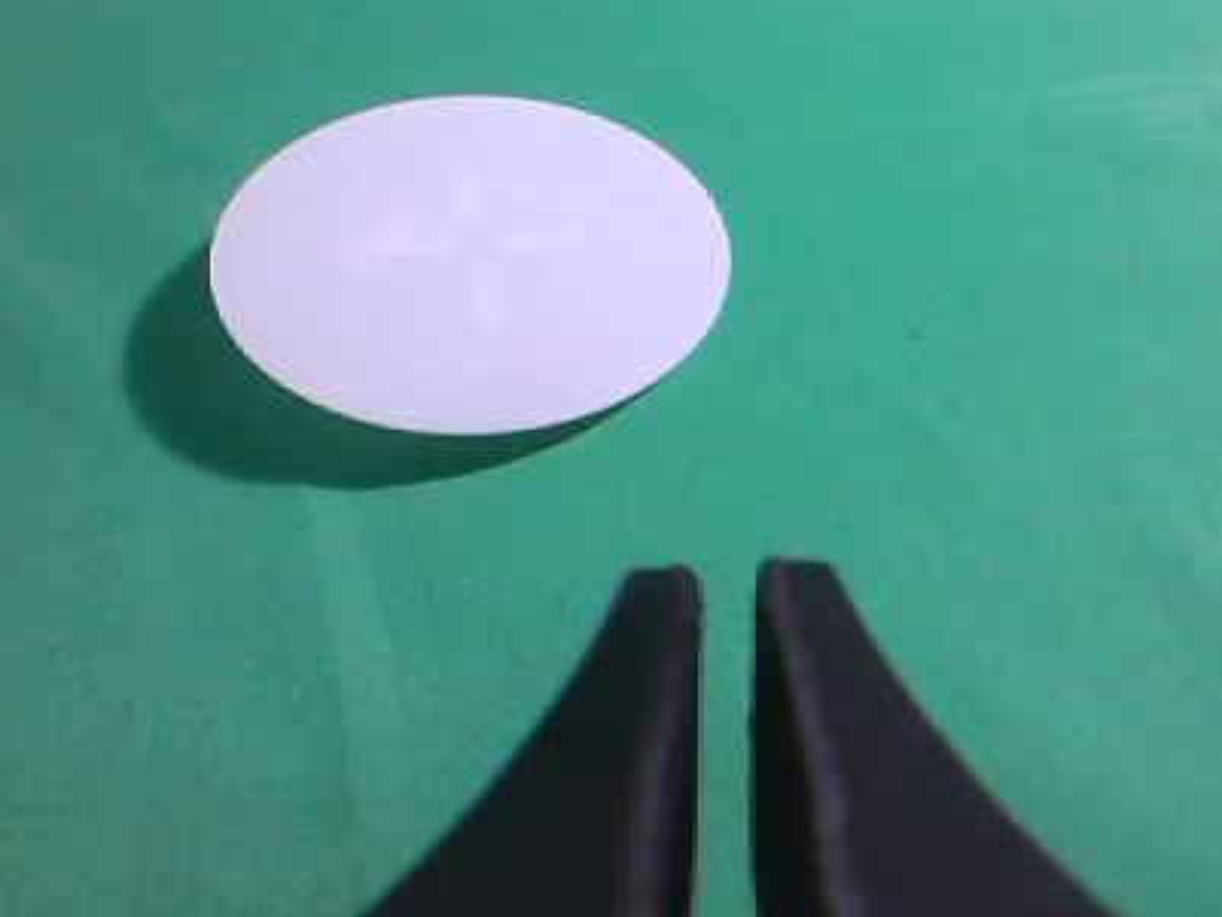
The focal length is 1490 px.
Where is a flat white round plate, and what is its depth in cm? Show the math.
Pixel: (470, 263)
Endpoints: (211, 265), (729, 265)
Apparent size = 729 - 211 = 518 px
True size: about 11.7 cm
Depth = focal length * true size / apparent size = 1490 * 11.7 / 518 = 33.7 cm
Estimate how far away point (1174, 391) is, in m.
0.309
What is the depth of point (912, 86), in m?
0.402
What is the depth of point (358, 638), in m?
0.270
